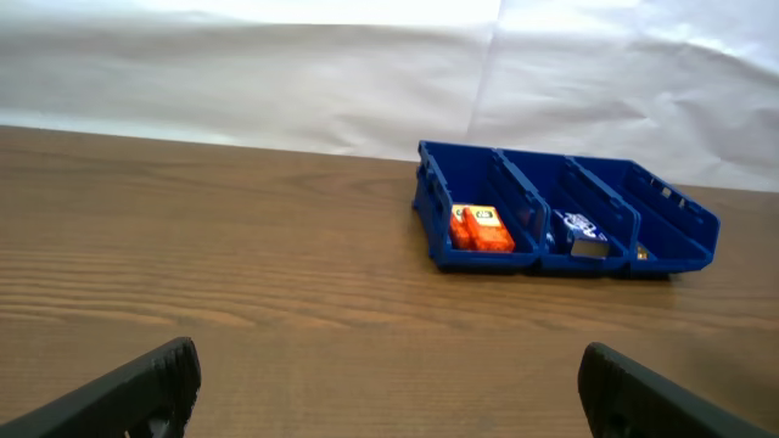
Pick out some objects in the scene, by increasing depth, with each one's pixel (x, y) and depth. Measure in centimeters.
- orange box: [486, 230], 38.9 cm
- orange box: [461, 240], 39.0 cm
- blue plastic bin: [678, 235], 42.2 cm
- dark blue box: [649, 226], 45.7 cm
- blue plastic bin: [447, 174], 48.5 cm
- blue plastic bin: [560, 181], 48.8 cm

